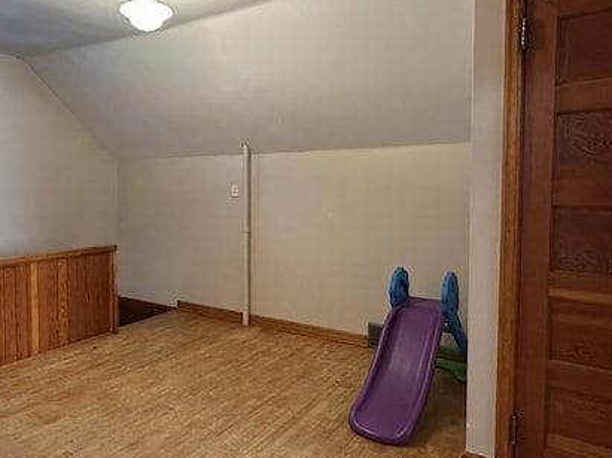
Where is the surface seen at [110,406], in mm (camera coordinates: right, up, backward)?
(-1201, -1088, -2898)

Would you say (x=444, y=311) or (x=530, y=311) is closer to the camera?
(x=530, y=311)

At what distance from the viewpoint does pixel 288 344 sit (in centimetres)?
420

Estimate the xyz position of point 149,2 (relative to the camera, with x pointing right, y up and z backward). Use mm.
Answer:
(-855, 1241, -2505)

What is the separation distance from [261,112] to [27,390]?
2.72 m

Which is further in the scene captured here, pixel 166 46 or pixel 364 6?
pixel 166 46

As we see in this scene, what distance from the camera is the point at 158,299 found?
5.29 metres

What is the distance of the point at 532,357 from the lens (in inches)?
87.7

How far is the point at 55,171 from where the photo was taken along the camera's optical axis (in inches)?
186

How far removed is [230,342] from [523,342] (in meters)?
2.57

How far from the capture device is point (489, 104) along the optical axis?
7.21ft

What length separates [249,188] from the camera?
15.2 ft

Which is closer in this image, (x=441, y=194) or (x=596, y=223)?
(x=596, y=223)

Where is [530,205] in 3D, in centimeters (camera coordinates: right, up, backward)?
(93, 10, -216)

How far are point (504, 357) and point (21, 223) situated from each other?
14.0ft

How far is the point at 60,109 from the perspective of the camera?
4.70 metres

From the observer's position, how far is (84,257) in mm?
3956

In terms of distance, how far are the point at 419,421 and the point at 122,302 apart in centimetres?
385

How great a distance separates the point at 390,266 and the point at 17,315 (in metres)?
2.96

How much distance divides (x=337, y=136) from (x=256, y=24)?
1171 mm

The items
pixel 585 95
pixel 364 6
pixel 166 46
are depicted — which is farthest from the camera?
pixel 166 46

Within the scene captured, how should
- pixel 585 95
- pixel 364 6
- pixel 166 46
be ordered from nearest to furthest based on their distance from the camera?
pixel 585 95 < pixel 364 6 < pixel 166 46

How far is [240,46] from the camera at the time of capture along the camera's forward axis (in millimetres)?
3506
